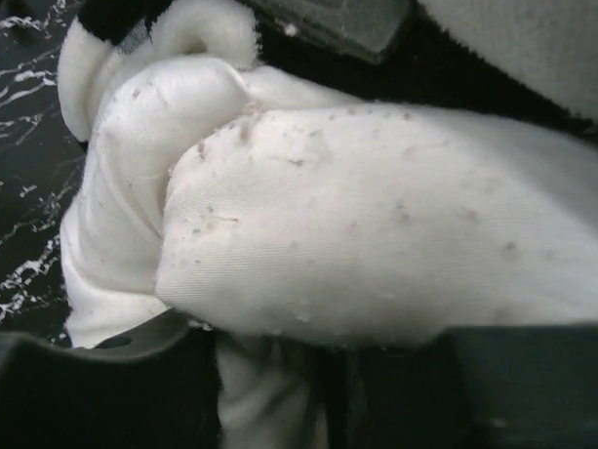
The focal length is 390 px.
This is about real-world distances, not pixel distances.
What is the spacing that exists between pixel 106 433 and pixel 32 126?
0.451m

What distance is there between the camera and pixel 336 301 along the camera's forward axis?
0.069 meters

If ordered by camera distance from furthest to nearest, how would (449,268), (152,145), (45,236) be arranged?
(45,236)
(152,145)
(449,268)

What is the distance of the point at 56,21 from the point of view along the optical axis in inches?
18.51

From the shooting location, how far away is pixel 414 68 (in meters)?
0.076

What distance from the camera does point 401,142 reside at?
0.069 metres

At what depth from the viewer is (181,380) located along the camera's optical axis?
0.070 meters

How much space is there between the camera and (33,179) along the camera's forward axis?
0.368 metres

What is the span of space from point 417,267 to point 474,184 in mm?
17

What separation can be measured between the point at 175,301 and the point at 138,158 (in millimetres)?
38

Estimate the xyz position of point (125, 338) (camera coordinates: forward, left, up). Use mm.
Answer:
(77, 35, -23)

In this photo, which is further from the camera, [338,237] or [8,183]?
[8,183]

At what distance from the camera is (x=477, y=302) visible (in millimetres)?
62

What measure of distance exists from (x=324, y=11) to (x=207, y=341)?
73 mm

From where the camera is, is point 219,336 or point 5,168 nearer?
point 219,336

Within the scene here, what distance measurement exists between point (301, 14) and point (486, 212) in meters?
0.050

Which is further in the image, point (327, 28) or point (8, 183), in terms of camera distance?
point (8, 183)

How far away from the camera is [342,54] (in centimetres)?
7.7

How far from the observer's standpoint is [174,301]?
0.079 meters

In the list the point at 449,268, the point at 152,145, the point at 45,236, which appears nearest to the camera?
the point at 449,268

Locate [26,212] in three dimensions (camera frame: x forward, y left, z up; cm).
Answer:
(35.3, 25.1, 1.1)

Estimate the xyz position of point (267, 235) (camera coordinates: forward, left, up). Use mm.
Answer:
(71, 6, -2)
